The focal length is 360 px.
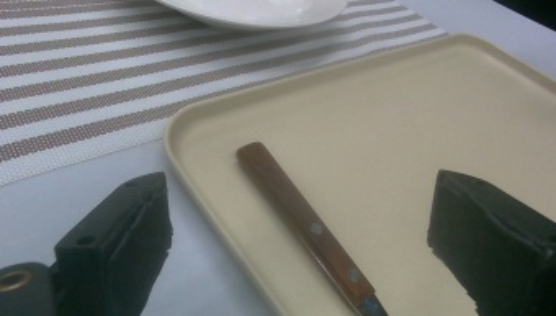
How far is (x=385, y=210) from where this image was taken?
205mm

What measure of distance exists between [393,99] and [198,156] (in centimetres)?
17.0

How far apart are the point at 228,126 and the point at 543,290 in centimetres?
17.9

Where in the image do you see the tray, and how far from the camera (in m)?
[411, 112], 0.282 m

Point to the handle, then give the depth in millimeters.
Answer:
[303,220], 175 millimeters

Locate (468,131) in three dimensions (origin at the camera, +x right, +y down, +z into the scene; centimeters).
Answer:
(14.9, -2.0, 28.3)

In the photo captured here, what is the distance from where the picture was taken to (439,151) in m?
0.256

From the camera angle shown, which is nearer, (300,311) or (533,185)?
(300,311)

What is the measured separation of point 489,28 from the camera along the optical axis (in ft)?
1.532

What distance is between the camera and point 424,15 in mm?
444

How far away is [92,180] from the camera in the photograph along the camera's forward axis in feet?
0.572

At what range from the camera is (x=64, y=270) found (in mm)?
62

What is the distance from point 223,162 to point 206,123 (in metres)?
0.031

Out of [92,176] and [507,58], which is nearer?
[92,176]

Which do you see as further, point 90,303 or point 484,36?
point 484,36

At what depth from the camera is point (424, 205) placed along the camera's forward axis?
0.704 feet

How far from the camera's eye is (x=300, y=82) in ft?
0.852

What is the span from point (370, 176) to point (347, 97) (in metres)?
0.078

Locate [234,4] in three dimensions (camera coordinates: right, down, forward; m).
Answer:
(-0.041, -0.143, 0.333)
